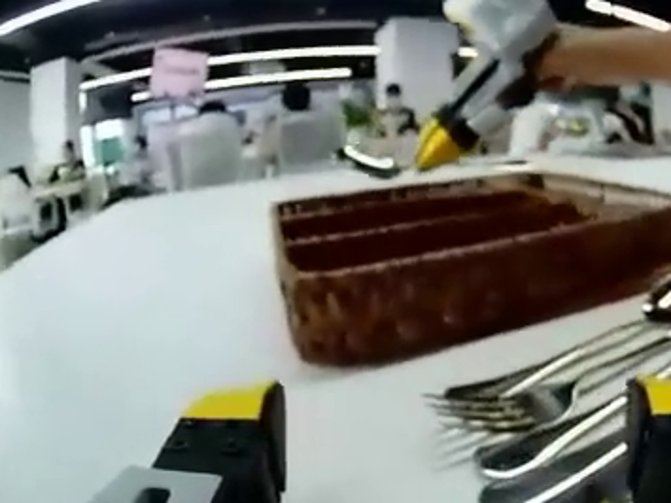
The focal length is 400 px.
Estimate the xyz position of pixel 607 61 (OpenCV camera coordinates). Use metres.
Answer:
(0.215, -0.156, 0.245)

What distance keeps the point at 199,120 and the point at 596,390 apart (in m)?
2.35

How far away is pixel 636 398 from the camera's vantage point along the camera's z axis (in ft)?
0.27

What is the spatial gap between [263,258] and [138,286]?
0.442 ft

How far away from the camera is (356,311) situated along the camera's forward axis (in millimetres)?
202

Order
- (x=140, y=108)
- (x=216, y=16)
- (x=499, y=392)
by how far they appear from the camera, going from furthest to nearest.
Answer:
(x=216, y=16)
(x=140, y=108)
(x=499, y=392)

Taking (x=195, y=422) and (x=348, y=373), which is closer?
(x=195, y=422)

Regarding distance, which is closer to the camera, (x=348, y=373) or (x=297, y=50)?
(x=348, y=373)

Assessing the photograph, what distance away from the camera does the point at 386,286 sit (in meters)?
0.20

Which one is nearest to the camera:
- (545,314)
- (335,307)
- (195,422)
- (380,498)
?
(195,422)

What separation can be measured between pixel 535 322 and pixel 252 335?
0.18m

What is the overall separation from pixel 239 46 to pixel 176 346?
196.60 inches

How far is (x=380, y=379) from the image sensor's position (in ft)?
0.63

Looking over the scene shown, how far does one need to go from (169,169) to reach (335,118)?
1108 millimetres

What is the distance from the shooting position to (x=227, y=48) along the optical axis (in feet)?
14.44

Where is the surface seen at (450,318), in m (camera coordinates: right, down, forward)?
(0.062, 0.038, 0.213)

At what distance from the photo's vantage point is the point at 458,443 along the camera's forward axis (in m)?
0.14

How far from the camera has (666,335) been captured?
163 millimetres

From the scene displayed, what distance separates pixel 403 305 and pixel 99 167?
4.04 metres

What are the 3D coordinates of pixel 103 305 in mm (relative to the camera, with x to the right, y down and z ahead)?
(-217, 52, 323)

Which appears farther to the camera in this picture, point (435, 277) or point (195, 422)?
point (435, 277)

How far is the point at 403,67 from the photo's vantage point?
389.3 centimetres

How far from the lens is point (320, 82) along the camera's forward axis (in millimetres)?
4601
